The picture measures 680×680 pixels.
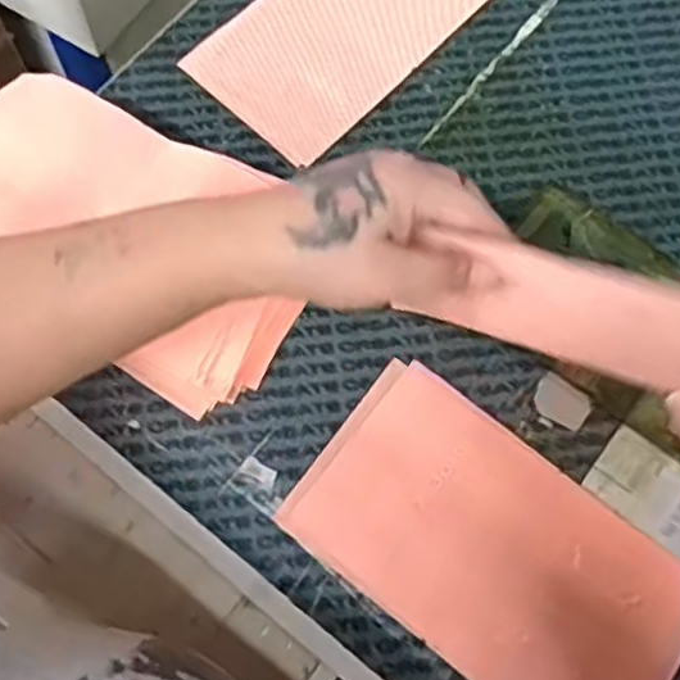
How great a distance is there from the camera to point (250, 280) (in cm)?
34.2

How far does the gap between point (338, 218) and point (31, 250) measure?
0.400 feet

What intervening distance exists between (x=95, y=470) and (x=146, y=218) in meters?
0.167

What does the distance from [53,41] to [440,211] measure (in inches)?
39.84

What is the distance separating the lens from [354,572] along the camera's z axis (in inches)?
16.80

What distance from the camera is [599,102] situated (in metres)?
0.524

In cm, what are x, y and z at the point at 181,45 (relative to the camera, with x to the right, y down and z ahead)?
(-10.2, -19.0, 53.3)

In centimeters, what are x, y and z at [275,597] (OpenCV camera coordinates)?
(-3.3, 12.8, 42.3)

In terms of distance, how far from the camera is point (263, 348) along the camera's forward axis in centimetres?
45.5

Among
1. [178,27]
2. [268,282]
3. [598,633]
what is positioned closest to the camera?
[268,282]

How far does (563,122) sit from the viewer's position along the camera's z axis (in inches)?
20.39

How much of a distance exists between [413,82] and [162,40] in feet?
0.541

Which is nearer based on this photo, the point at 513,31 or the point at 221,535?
the point at 221,535

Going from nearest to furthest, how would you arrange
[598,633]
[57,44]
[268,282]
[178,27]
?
[268,282] → [598,633] → [178,27] → [57,44]

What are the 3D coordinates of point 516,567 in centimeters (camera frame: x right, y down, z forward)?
(8.8, 11.4, 42.9)

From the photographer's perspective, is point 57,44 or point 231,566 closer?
point 231,566

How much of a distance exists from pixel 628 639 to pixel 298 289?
0.788ft

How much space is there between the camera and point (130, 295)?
32.8 centimetres

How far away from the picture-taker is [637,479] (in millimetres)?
443

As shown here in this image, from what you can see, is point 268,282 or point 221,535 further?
point 221,535

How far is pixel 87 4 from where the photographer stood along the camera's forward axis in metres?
0.997

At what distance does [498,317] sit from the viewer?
0.429 meters

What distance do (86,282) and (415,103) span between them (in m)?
0.276
